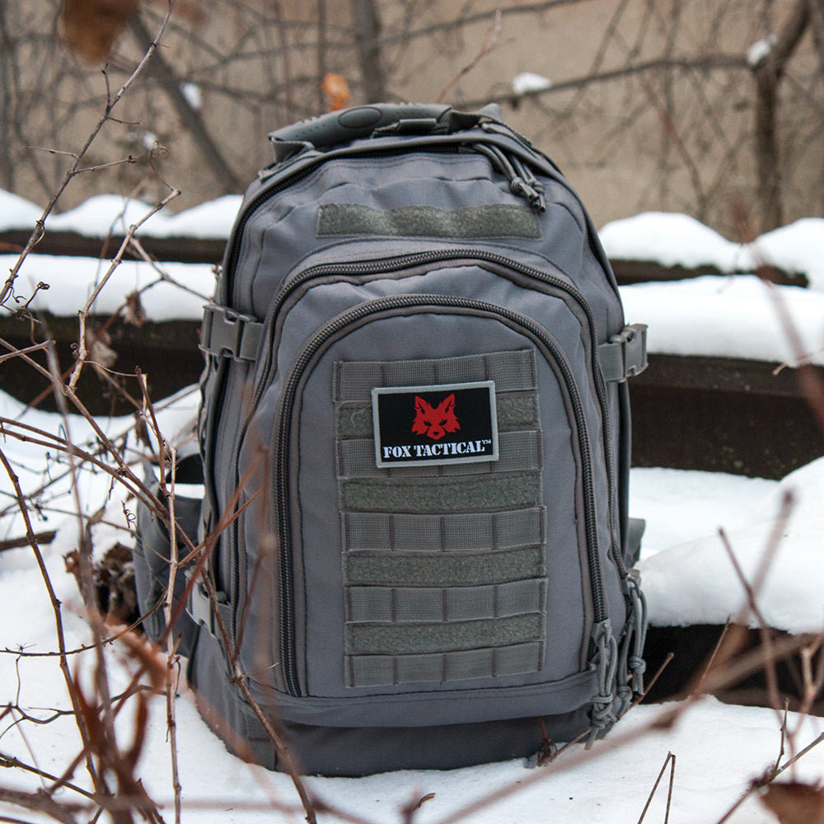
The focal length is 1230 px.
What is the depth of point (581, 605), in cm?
83.9
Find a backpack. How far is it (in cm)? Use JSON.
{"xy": [408, 455], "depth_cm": 79.9}
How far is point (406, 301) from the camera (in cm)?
79.4
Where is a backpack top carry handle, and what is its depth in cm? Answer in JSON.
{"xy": [377, 123], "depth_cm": 97.2}
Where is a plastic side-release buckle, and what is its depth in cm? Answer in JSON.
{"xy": [625, 353], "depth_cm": 88.9}
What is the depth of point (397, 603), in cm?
81.4
